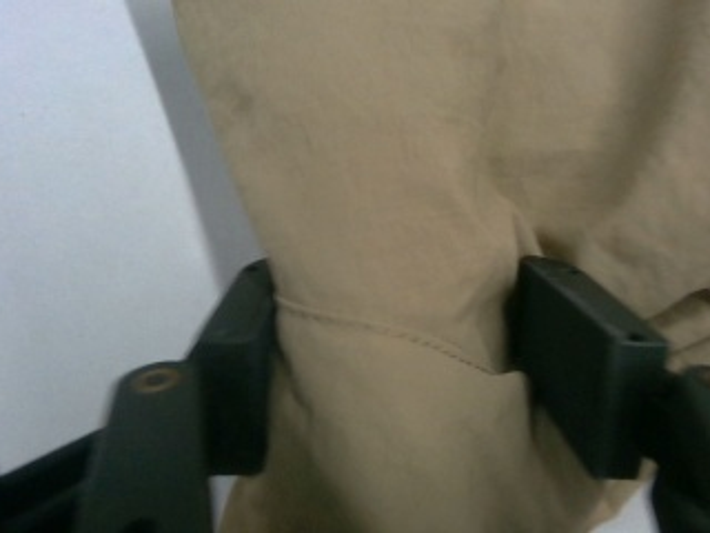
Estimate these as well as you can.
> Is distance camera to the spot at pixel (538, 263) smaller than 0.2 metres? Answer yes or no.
Yes.
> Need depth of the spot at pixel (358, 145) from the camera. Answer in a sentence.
I'd estimate 0.083 metres.
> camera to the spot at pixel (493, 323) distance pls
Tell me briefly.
Roughly 0.093 metres from the viewpoint.
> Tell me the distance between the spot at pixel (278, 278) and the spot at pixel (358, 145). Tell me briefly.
Somewhere around 0.027 metres.
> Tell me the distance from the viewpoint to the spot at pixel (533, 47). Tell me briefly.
Approximately 0.111 metres.
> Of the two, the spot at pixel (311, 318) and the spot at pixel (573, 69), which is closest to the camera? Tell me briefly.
the spot at pixel (311, 318)
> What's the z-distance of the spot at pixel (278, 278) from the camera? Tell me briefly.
0.085 metres from the camera.
